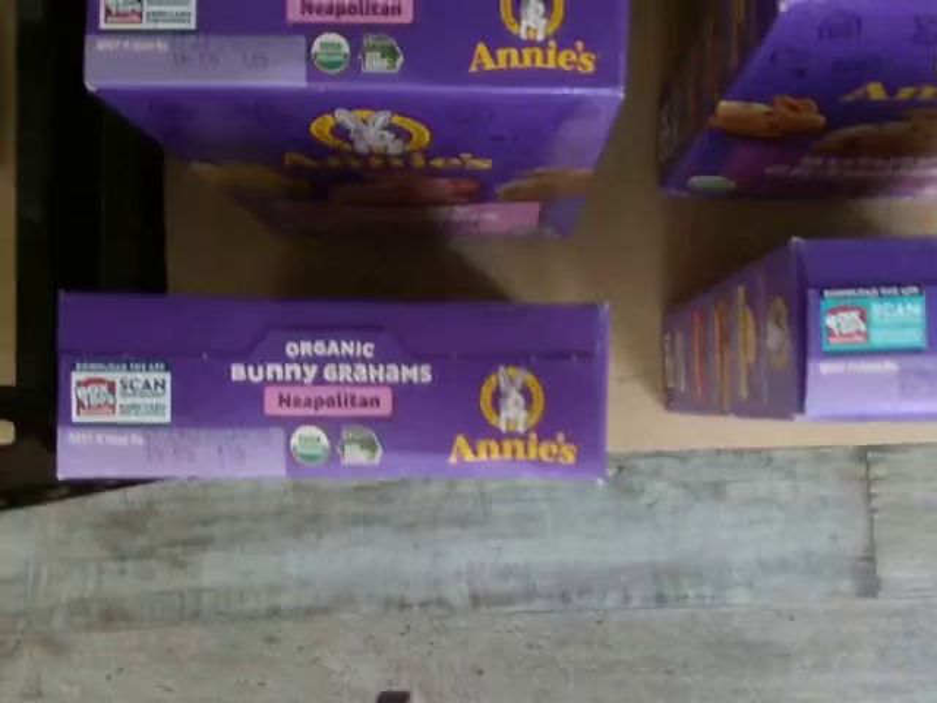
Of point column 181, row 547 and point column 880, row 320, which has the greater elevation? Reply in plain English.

Point column 880, row 320 is higher.

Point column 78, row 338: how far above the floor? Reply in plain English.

Its height is 0.277 m.

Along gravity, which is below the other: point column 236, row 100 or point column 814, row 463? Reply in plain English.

Point column 814, row 463 is lower.

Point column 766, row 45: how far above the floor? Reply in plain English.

It's 0.244 m up.

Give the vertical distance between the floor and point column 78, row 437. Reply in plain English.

Its height is 0.275 m.

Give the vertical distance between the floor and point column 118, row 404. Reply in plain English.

Its height is 0.276 m.

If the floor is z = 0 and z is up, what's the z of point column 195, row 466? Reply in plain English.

It's 0.274 m up.

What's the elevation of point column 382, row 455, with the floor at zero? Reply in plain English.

Its height is 0.273 m.

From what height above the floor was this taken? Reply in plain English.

It's 0.491 m up.

